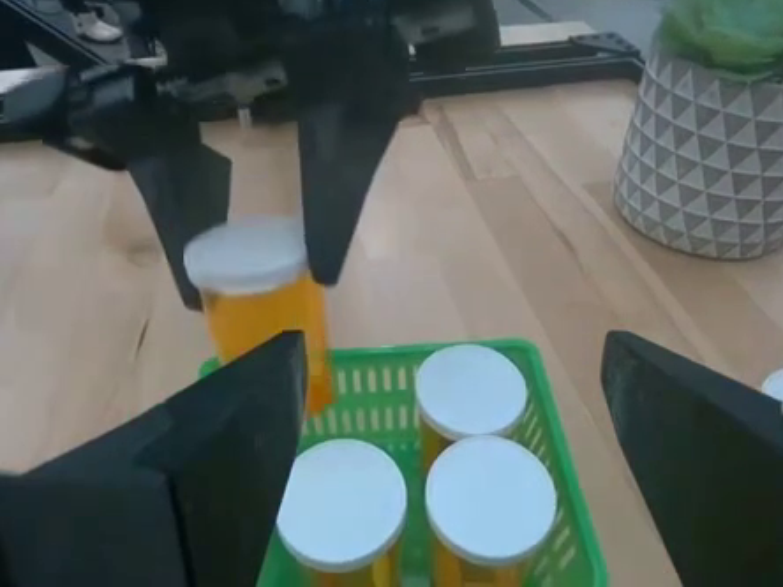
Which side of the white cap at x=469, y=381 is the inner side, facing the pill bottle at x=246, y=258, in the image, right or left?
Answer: Left
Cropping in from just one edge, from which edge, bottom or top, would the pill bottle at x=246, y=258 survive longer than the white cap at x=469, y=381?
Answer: Bottom
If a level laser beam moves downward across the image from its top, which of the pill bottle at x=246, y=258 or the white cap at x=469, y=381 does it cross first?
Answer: The pill bottle
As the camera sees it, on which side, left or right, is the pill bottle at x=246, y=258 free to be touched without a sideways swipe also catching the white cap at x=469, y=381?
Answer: Left
